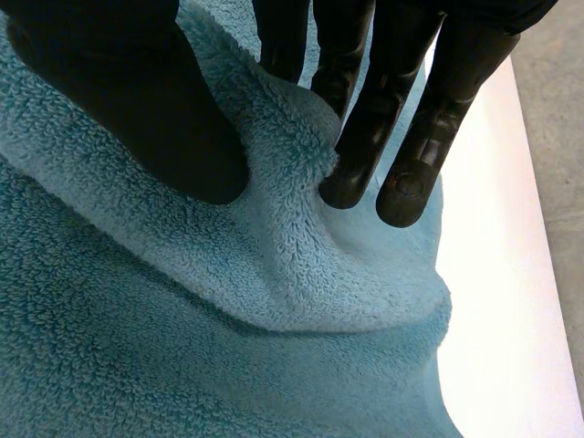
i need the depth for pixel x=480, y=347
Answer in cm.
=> The depth is 32.5cm.
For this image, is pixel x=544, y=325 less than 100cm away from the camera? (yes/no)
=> Yes
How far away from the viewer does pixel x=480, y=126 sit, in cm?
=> Roughly 47.0cm.
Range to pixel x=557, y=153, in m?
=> 0.543m from the camera.
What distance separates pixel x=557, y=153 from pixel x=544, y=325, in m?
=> Roughly 0.272m in a straight line.
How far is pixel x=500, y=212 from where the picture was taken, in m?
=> 0.437m from the camera.
